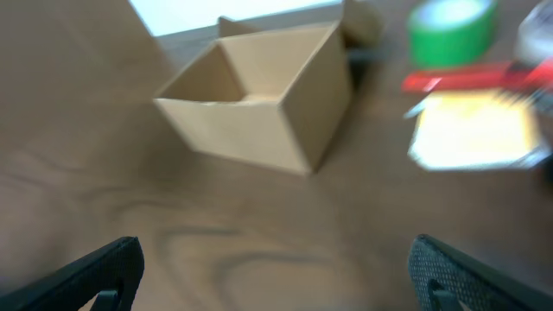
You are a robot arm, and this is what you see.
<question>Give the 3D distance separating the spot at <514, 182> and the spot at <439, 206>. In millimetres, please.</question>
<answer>I get 58 millimetres.</answer>
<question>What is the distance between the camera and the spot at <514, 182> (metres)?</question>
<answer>0.219 metres from the camera.</answer>
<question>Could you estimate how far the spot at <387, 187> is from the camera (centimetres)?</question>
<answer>I'd say 25.6 centimetres.</answer>
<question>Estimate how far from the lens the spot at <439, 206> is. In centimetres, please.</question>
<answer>Roughly 22.8 centimetres from the viewpoint.</answer>
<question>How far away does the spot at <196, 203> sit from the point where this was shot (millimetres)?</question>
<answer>Roughly 334 millimetres.</answer>
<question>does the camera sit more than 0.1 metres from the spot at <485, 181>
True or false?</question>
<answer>True.</answer>
